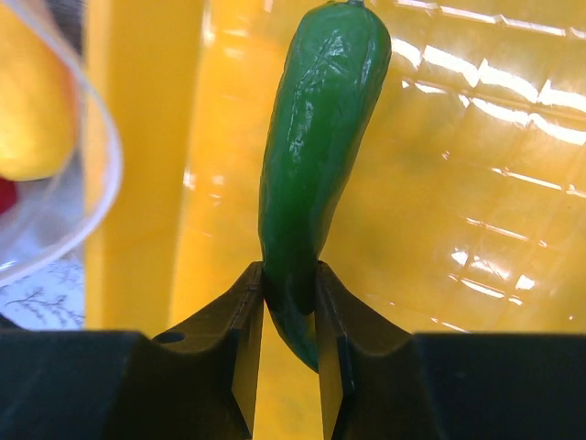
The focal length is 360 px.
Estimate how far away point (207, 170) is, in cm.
20.8
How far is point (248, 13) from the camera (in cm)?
17.5
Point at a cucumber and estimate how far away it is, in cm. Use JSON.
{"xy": [339, 55], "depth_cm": 9.2}
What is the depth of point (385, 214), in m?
0.182
